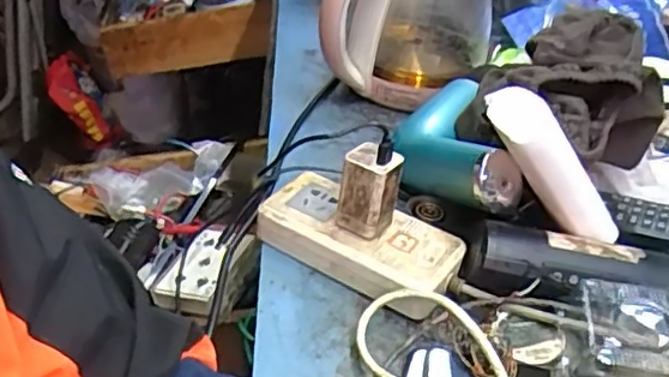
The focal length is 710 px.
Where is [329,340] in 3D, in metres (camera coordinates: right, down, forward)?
(-0.004, 0.102, 0.476)

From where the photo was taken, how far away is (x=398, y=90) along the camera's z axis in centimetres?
73.4

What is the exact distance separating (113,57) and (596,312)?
105.6 cm

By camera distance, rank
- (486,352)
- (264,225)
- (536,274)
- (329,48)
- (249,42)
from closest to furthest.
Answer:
(486,352) < (536,274) < (264,225) < (329,48) < (249,42)

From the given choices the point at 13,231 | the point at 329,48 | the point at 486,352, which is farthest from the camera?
the point at 329,48

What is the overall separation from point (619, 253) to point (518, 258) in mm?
77

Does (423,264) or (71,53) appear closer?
(423,264)

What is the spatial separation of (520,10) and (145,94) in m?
1.30

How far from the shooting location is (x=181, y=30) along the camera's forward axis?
1.25 meters

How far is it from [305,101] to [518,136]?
12.68 inches

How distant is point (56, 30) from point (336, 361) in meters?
1.65

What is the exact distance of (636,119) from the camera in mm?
516

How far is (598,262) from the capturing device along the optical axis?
0.49 m

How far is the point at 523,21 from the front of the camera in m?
0.83

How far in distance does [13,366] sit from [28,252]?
46 mm

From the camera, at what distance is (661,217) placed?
0.56 meters

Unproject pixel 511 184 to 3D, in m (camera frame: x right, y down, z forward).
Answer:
(0.130, -0.003, 0.522)

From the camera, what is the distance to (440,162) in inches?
22.26

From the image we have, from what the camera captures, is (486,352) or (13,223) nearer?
(13,223)

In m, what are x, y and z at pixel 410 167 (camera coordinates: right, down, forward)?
(0.064, -0.018, 0.601)

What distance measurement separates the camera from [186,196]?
77.8 centimetres

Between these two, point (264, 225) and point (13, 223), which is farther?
point (264, 225)

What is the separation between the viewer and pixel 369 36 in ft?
2.32
